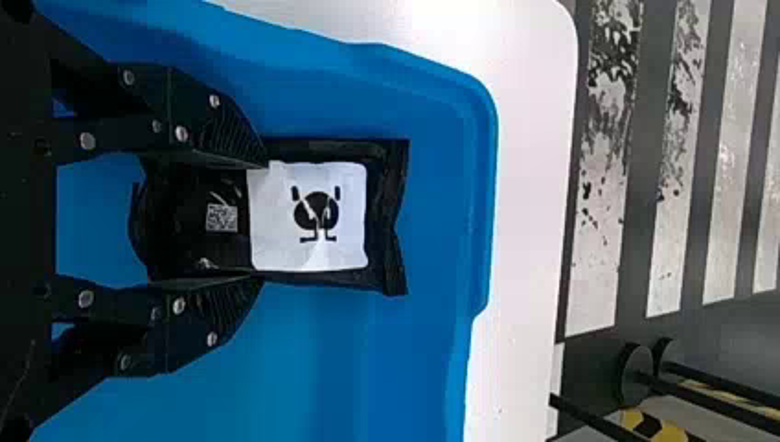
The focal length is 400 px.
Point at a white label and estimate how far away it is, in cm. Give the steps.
Position in the image: (350, 174)
Opposite edges: (249, 216), (365, 216)
Size in the image = 365 - 249 = 116 px
Actual size ~ 6.0 cm
Distance from the camera = focal length * actual size / size in the image = 400 * 6.0 / 116 = 20.7 cm
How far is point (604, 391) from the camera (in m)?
1.93
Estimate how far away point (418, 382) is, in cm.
22.3
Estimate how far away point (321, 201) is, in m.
0.21
